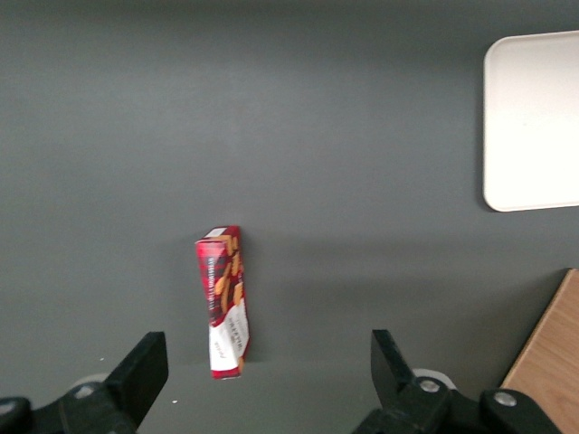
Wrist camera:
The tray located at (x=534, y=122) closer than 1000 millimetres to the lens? Yes.
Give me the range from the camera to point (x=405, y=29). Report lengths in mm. 527
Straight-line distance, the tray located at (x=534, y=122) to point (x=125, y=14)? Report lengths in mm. 651
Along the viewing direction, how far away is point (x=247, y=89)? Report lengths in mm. 542
